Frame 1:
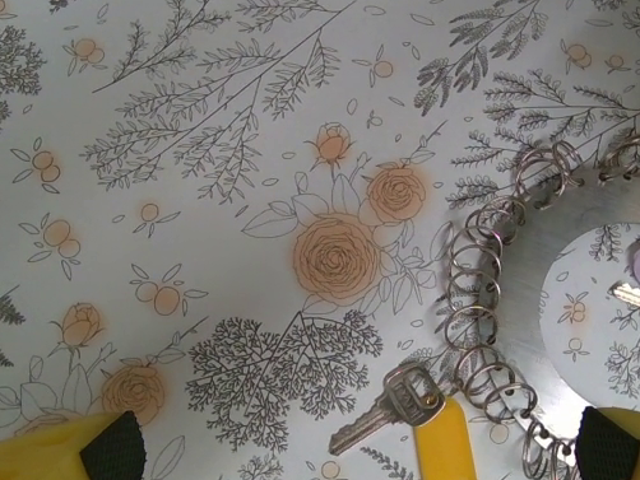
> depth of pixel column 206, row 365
In camera coordinates, pixel column 206, row 365 has a depth of 21.8 centimeters.
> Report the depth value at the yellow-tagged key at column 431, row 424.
The depth of the yellow-tagged key at column 431, row 424 is 20.5 centimeters.
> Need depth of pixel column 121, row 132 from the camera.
Pixel column 121, row 132 appears at a camera distance of 24.5 centimeters.
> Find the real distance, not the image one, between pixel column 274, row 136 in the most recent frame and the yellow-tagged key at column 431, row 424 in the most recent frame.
The straight-line distance between pixel column 274, row 136 in the most recent frame and the yellow-tagged key at column 431, row 424 in the most recent frame is 14.9 centimeters.
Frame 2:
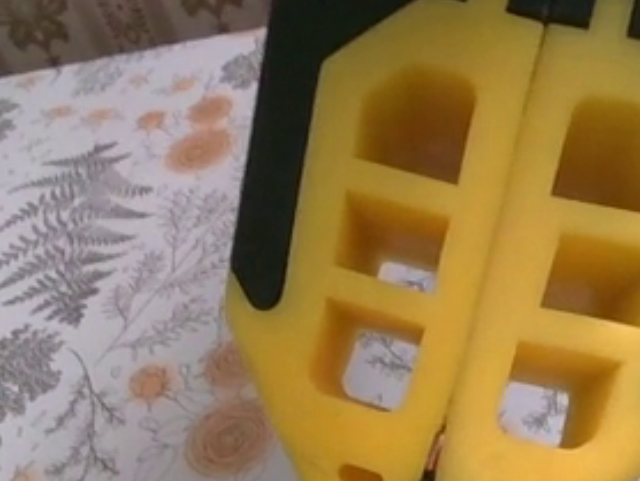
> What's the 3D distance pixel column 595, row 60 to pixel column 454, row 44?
The segment joining pixel column 595, row 60 and pixel column 454, row 44 has a length of 1.3 centimeters.
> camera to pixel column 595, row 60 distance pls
The camera is separated from pixel column 595, row 60 by 8.3 centimeters.
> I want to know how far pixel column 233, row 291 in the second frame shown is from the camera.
Pixel column 233, row 291 in the second frame shown is at a depth of 9.2 centimeters.
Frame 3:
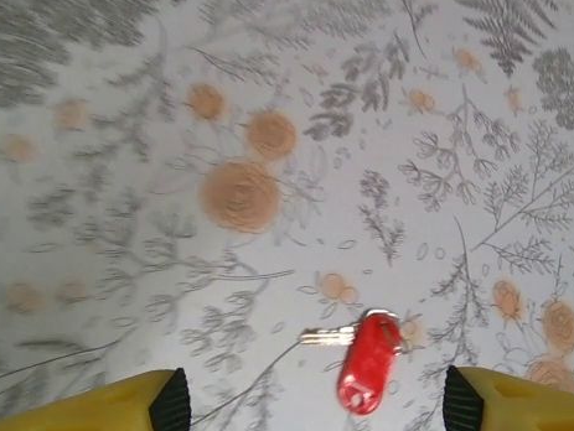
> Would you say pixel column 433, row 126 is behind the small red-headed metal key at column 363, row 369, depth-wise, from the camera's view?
yes
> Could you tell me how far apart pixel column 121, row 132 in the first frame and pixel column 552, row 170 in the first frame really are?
As the crow flies, pixel column 121, row 132 in the first frame to pixel column 552, row 170 in the first frame is 20.8 centimeters.
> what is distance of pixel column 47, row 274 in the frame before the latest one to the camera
From where the picture was taken, pixel column 47, row 274 in the frame before the latest one is about 48.7 centimeters away.
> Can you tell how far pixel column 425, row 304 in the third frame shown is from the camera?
The camera is separated from pixel column 425, row 304 in the third frame shown by 25.6 centimeters.
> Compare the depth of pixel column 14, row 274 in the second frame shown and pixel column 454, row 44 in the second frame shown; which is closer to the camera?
Comparing pixel column 14, row 274 in the second frame shown and pixel column 454, row 44 in the second frame shown, the smaller distance from the camera belongs to pixel column 454, row 44 in the second frame shown.
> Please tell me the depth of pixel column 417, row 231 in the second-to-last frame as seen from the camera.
From the lens, pixel column 417, row 231 in the second-to-last frame is about 9.2 centimeters away.
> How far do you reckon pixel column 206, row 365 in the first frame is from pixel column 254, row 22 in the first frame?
The real-world distance between pixel column 206, row 365 in the first frame and pixel column 254, row 22 in the first frame is approximately 17.0 centimeters.
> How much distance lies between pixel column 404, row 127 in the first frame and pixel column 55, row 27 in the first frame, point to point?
The distance of pixel column 404, row 127 in the first frame from pixel column 55, row 27 in the first frame is about 18.4 centimeters.
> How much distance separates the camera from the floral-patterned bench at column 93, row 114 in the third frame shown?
Relative to the camera, the floral-patterned bench at column 93, row 114 in the third frame shown sits at a depth of 24.1 centimeters.
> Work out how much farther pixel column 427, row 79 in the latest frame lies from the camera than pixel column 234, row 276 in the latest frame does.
Along the optical axis, pixel column 427, row 79 in the latest frame is offset behind pixel column 234, row 276 in the latest frame by 7.9 centimeters.
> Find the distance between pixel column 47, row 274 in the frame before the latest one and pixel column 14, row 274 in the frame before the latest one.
The vector from pixel column 47, row 274 in the frame before the latest one to pixel column 14, row 274 in the frame before the latest one has a length of 2.1 centimeters.
